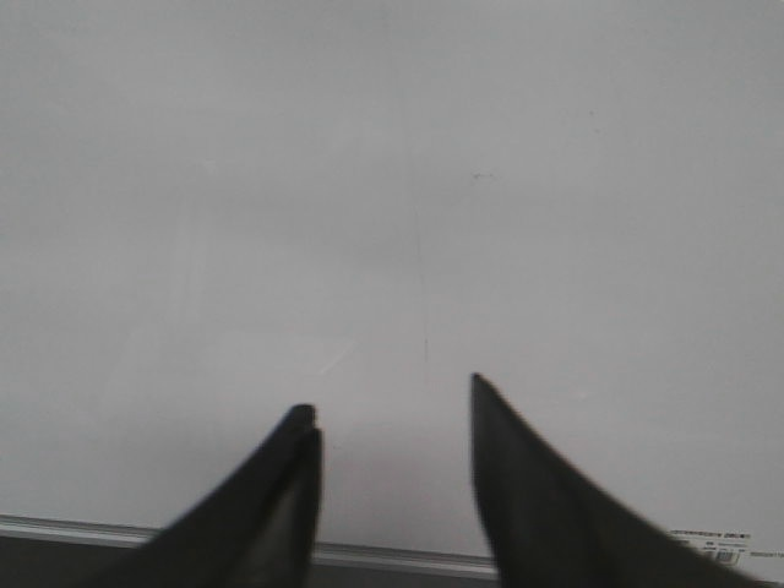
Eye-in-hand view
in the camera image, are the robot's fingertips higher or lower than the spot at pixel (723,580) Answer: higher
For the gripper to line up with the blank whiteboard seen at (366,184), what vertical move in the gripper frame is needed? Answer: 1.3cm up
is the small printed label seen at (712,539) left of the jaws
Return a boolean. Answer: false
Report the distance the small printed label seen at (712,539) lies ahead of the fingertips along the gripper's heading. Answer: 19.6cm
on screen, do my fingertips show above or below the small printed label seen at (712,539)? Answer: above
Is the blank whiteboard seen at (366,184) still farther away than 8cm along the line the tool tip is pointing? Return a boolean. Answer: true
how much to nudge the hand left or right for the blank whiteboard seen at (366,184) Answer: 1.5cm left
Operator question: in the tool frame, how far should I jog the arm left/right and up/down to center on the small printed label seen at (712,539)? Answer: 19.3cm right, 20.8cm down
